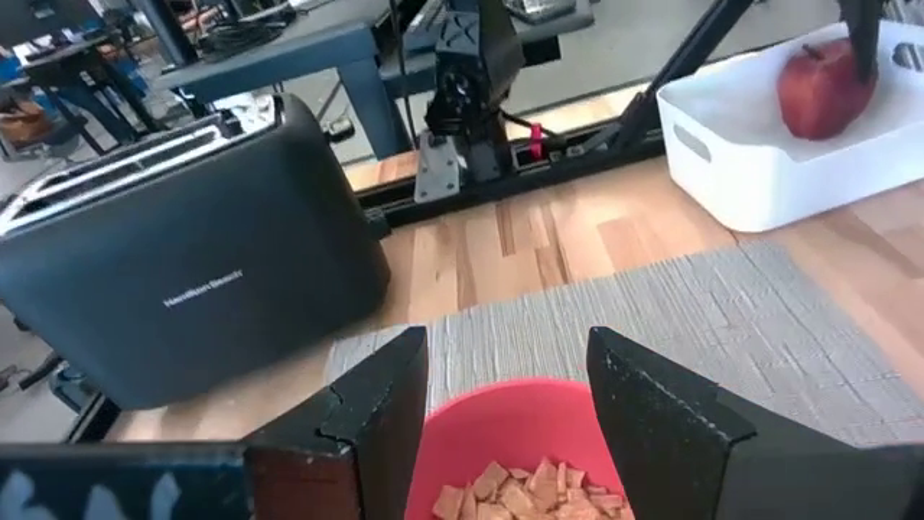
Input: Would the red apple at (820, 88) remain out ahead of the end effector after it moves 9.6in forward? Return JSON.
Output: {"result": true}
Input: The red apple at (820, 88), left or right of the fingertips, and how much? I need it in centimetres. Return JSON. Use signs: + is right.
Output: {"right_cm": 28.3}
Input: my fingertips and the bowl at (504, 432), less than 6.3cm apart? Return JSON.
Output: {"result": false}
